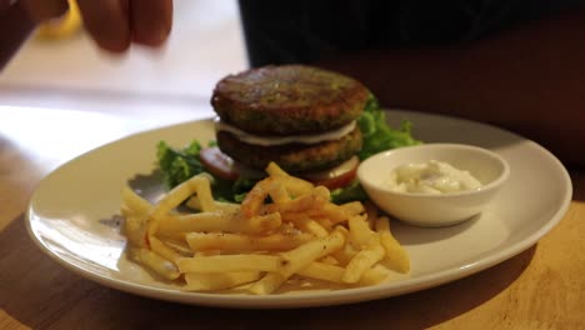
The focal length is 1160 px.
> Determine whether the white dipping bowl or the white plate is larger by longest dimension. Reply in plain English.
That's the white plate.
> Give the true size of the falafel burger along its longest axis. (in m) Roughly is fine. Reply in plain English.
around 0.08m
